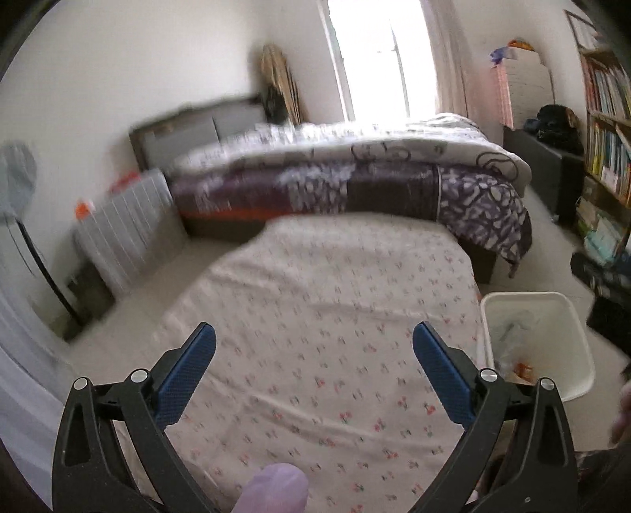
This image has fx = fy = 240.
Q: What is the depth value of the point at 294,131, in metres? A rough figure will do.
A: 1.91 m
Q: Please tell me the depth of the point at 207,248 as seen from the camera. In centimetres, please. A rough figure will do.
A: 133 cm
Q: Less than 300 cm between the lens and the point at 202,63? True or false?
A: true
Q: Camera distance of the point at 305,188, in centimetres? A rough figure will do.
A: 79 cm
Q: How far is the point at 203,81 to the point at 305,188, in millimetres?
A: 1952 mm
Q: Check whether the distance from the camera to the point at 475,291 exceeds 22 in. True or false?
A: false
